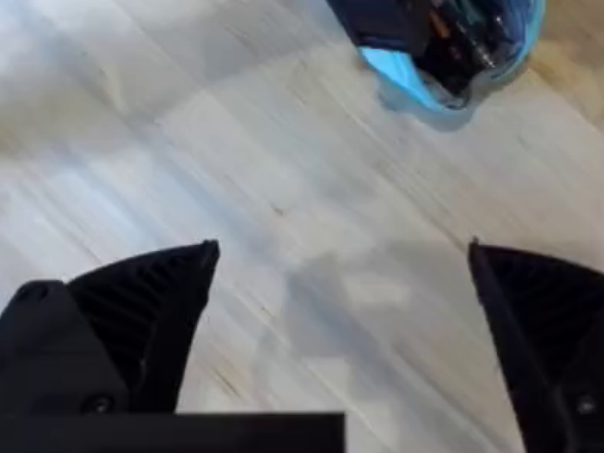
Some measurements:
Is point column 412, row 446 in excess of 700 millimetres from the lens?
no
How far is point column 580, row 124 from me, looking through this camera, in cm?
40.4 centimetres
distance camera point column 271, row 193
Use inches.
17.2 inches
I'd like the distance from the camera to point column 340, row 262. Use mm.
431 millimetres
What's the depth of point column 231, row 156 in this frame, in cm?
44.1 centimetres
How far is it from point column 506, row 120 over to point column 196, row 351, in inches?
11.7 inches
